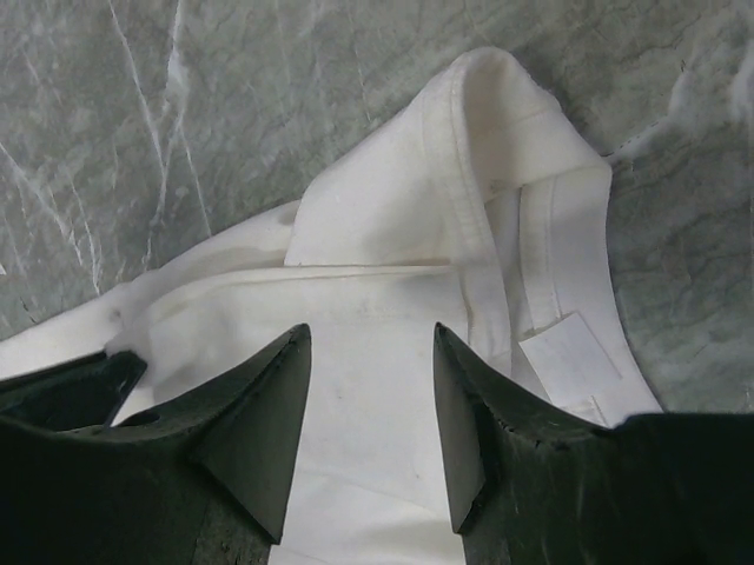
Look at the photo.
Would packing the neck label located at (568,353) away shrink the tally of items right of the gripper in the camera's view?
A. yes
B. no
A

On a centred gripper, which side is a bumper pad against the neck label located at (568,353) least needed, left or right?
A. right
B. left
B

